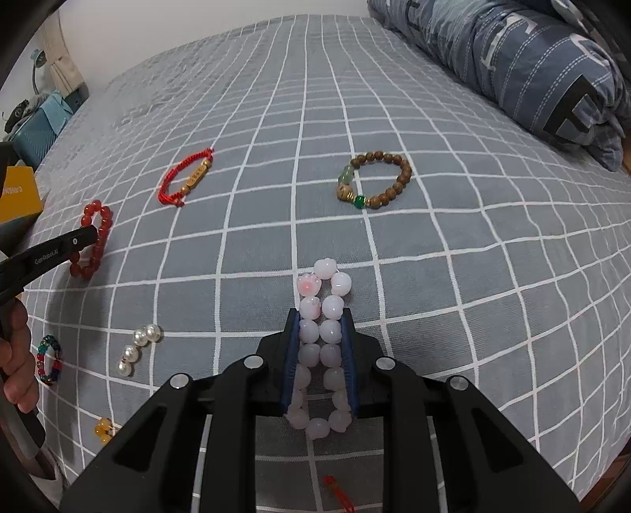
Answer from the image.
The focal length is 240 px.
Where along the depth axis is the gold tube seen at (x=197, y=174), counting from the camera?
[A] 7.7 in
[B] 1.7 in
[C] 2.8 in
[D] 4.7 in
[A]
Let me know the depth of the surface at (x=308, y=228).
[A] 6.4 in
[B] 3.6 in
[A]
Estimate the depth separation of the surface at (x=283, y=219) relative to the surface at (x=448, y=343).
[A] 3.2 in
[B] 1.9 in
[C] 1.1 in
[B]
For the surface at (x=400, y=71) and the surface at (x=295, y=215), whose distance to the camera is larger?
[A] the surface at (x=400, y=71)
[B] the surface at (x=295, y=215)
[A]
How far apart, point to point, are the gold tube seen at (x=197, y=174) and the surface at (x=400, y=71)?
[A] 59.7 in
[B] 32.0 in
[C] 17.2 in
[C]
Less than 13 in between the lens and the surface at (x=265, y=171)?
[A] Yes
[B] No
[A]
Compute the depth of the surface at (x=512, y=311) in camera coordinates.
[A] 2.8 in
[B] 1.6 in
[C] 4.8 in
[C]
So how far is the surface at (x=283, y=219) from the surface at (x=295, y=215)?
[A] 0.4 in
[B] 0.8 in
[A]
